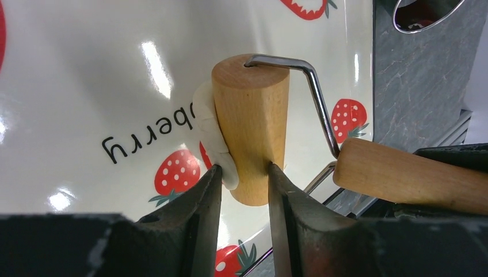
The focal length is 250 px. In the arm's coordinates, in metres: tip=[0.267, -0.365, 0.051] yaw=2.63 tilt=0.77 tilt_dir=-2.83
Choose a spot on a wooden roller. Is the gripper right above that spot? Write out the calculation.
Wooden roller: at (251, 89)
Where the gripper would land: (244, 170)
Offset right in the picture: about -0.008 m, ignoring height (the point only appears right of the landing spot because of the viewpoint)
Offset up in the picture: about 0.051 m
Picture right, in the arm's axes = (cos(yaw), sin(yaw)) = (cos(2.63), sin(2.63)) = (-0.872, 0.490)
Picture up, in the arm's axes = (-sin(yaw), cos(yaw)) = (-0.490, -0.872)
Move = offset right * picture right + offset up * picture up = -0.008 * (-0.872, 0.490) + 0.051 * (-0.490, -0.872) = (-0.018, -0.048) m
New position = tip + move = (0.267, -0.365) + (-0.018, -0.048) = (0.249, -0.413) m
Distance to move = sqrt((-0.018)^2 + (-0.048)^2) = 0.051 m
Lined up (within 0.02 m)? 0.051 >= 0.02, so no
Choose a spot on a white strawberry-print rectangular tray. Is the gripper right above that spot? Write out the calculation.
White strawberry-print rectangular tray: at (109, 60)
Where the gripper would land: (244, 170)
Offset right in the picture: about -0.059 m
Offset up in the picture: about 0.062 m
Picture right, in the arm's axes = (cos(yaw), sin(yaw)) = (cos(2.63), sin(2.63)) = (-0.872, 0.490)
Picture up, in the arm's axes = (-sin(yaw), cos(yaw)) = (-0.490, -0.872)
Move = offset right * picture right + offset up * picture up = -0.059 * (-0.872, 0.490) + 0.062 * (-0.490, -0.872) = (0.021, -0.083) m
New position = tip + move = (0.267, -0.365) + (0.021, -0.083) = (0.288, -0.448) m
Distance to move = sqrt(0.021^2 + (-0.083)^2) = 0.086 m
Lined up (within 0.02 m)? 0.086 >= 0.02, so no
